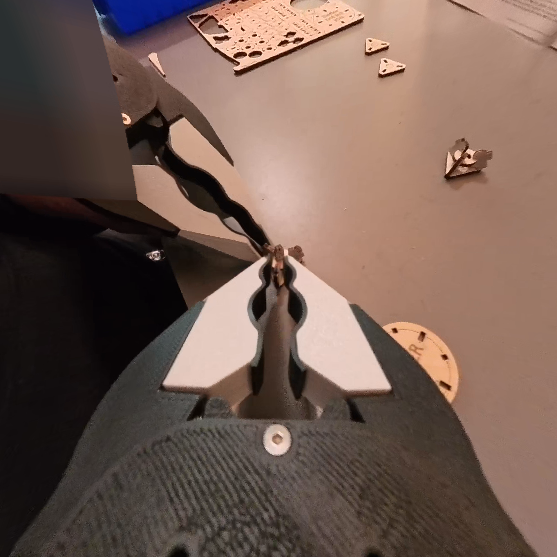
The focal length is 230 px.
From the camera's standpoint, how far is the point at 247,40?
0.30 metres

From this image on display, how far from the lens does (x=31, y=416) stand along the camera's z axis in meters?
0.12

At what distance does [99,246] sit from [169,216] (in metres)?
0.10

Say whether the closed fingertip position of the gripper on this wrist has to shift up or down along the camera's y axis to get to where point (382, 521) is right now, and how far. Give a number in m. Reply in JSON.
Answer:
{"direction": "down", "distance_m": 0.056}

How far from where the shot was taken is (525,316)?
0.15 metres

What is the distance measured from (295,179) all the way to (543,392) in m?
0.22

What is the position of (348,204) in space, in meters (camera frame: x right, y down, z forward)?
(0.058, -0.062, 0.195)

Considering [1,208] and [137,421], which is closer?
[137,421]

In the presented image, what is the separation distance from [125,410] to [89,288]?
150mm

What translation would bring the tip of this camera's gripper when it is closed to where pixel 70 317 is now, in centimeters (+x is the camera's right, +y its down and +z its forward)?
(-13.6, 4.0, 0.0)

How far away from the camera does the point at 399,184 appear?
0.648 feet

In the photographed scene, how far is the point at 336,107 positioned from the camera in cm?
24.3

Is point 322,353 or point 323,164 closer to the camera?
point 322,353

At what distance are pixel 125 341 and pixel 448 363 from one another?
207mm

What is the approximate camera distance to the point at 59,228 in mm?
184

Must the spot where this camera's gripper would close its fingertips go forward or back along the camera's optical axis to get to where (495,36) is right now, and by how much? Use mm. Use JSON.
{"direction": "forward", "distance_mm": 108}

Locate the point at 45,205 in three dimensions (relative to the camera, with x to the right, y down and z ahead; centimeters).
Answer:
(-15.9, -5.0, 15.9)

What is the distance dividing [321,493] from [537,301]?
19.4 cm

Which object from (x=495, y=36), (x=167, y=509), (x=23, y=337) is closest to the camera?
(x=167, y=509)

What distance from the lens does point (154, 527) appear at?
39 millimetres

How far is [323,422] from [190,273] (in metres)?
0.16

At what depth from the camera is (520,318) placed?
0.15m

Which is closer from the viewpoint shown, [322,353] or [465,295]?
[322,353]

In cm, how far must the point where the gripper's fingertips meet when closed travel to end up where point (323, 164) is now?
11.7

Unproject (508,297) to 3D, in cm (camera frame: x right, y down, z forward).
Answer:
(15.1, 1.2, 15.4)

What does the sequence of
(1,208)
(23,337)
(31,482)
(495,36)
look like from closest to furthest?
1. (31,482)
2. (23,337)
3. (1,208)
4. (495,36)

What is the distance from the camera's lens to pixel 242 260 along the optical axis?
0.18 m
